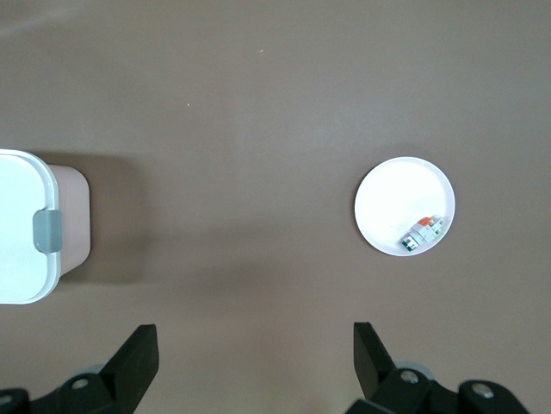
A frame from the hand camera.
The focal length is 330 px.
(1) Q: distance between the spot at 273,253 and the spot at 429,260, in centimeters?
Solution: About 30.1 cm.
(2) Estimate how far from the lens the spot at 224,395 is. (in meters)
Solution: Estimated at 0.689 m.
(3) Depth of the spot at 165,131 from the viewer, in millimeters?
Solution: About 631 mm.
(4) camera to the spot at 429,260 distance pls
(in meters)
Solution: 0.641 m.
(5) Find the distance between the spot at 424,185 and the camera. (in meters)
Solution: 0.619 m from the camera.
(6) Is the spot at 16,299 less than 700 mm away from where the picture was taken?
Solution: yes
